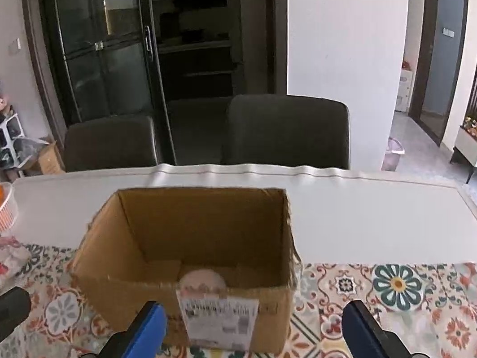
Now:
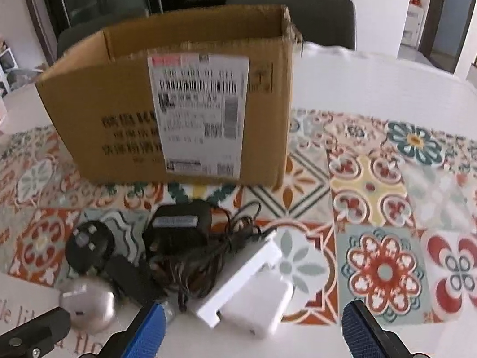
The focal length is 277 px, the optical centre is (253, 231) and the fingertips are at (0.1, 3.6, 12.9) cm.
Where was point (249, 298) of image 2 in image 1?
out of view
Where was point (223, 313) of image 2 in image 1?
out of view
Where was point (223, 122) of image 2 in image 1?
[237, 327]
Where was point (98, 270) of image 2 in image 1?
out of view
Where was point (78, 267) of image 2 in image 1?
out of view
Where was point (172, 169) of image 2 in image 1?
[194, 342]
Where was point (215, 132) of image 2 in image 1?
[231, 330]
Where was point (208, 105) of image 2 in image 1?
[226, 318]
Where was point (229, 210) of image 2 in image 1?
out of view
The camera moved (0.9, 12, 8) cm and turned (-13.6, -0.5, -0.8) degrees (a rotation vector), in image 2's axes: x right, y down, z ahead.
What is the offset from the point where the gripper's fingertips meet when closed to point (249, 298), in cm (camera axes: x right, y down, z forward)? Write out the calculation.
In image 1: out of view, so can't triangulate
Depth ≈ 19.2 cm
Right of the camera = (x - centre x) * depth / focal length = (249 - 253) * 19.2 / 277 = -0.3 cm
Down from the camera = (y - centre y) * depth / focal length = (298 - 231) * 19.2 / 277 = 4.6 cm
From the fingertips = (right, down, depth) - fingertips = (-0.3, 4.6, 19.2) - (0.1, 3.6, 12.9) = (-0.4, 1.0, 6.3) cm
Would the fingertips close on that exact spot? no
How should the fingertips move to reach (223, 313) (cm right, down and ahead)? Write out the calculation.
In image 1: out of view, so can't triangulate
Depth ≈ 18.9 cm
Right of the camera ≈ -2.1 cm
Down from the camera ≈ 5.8 cm
From the fingertips = (right, down, depth) - fingertips = (-2.1, 5.8, 18.9) - (0.1, 3.6, 12.9) = (-2.2, 2.2, 6.0) cm
Would the fingertips close on that exact spot? no
